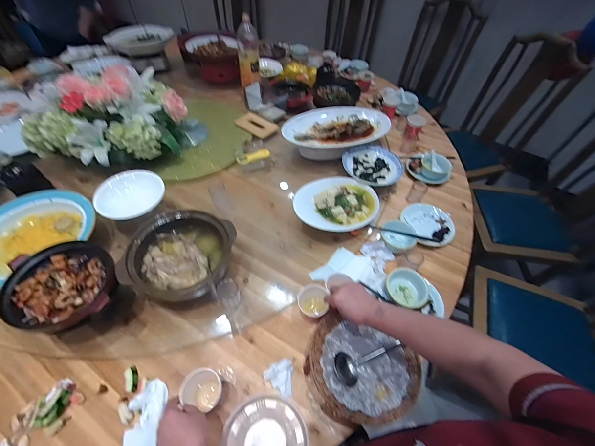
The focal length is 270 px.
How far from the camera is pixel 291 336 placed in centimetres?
68.8

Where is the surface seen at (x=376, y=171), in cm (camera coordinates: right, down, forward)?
(29.4, -19.0, 101.0)

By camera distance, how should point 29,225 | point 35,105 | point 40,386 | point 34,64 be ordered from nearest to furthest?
point 40,386 < point 29,225 < point 35,105 < point 34,64

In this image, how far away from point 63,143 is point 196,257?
2.058 ft

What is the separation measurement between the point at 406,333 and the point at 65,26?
2.344 m

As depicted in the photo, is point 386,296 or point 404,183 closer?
point 386,296

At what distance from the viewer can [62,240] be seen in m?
0.761

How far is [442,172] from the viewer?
3.452 feet

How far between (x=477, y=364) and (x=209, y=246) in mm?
655

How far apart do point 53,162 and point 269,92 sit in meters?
0.880

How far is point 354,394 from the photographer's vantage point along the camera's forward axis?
1.920ft

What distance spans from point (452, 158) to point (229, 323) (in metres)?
1.090

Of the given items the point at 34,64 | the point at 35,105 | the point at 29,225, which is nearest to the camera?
the point at 29,225

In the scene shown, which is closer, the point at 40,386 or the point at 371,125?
the point at 40,386

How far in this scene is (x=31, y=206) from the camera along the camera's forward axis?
81.5cm

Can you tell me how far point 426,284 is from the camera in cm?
74.9

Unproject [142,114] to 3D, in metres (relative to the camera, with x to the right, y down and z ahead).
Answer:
(-0.526, -0.367, 0.925)

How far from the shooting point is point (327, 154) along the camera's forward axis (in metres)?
1.061

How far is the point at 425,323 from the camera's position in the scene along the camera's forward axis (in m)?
0.460

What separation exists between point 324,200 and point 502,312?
2.867 feet

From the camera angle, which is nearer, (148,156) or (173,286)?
(173,286)

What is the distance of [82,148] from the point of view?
879 millimetres

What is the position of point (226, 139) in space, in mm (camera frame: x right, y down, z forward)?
(-292, -341, 1117)
